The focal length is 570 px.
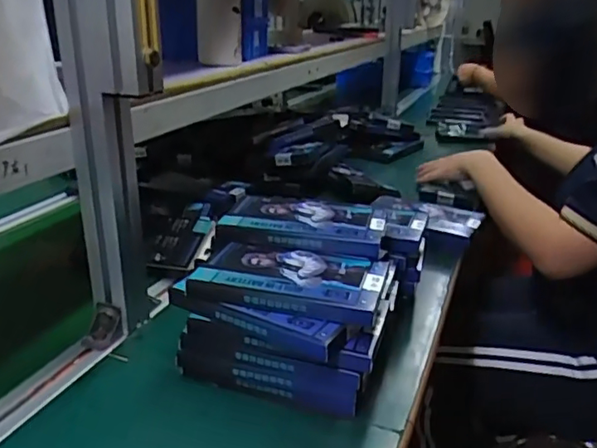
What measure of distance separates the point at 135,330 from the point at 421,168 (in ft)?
2.062

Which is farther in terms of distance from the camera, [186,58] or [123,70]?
[186,58]

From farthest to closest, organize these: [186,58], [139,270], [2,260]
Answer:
[186,58] > [2,260] > [139,270]

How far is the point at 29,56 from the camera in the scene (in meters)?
0.367

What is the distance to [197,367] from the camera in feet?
1.711

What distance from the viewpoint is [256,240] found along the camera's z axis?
22.33 inches

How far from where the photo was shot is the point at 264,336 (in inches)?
18.76

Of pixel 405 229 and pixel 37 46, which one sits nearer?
pixel 37 46

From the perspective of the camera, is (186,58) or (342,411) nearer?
(342,411)

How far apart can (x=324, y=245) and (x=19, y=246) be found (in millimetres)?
506

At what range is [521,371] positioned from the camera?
944mm

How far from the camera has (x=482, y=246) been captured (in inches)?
43.68

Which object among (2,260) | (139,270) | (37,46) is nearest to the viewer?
(37,46)

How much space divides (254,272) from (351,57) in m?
0.819

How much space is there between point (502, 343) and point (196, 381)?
62.6 cm

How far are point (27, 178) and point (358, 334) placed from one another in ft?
1.026

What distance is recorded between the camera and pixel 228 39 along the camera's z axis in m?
0.858

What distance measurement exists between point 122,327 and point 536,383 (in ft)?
2.241

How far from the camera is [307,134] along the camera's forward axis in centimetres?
102.2

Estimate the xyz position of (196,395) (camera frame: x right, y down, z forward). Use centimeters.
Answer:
(-9.2, 15.5, 51.7)

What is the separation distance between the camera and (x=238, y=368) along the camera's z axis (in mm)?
505

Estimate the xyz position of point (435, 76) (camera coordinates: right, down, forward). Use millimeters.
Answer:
(539, -578, 2249)

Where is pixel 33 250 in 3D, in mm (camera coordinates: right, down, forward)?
(-388, 39, 838)
